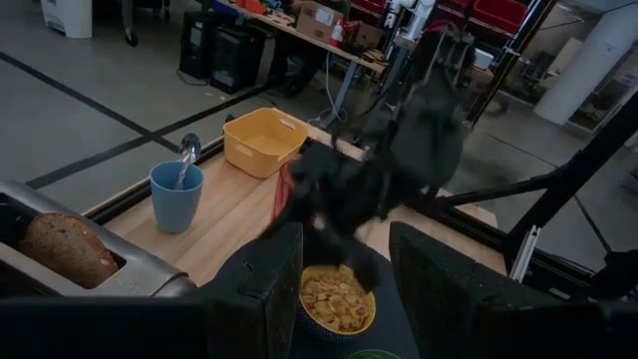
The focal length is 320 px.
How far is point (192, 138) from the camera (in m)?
0.51
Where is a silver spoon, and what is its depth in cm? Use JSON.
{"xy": [189, 145], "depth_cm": 50.9}
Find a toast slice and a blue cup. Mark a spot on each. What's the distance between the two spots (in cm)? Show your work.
Toast slice: pixel (61, 243), depth: about 26.3 cm
Blue cup: pixel (175, 203), depth: about 48.8 cm
Difference in the image plane: about 1.9 cm
Depth difference = 48.8 - 26.3 = 22.5 cm
Straight-line distance = sqrt(difference in the image plane^2 + depth difference^2) = sqrt(1.9^2 + 22.5^2) = 22.6 cm
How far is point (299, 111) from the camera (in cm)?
333.3
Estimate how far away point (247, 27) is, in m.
3.15
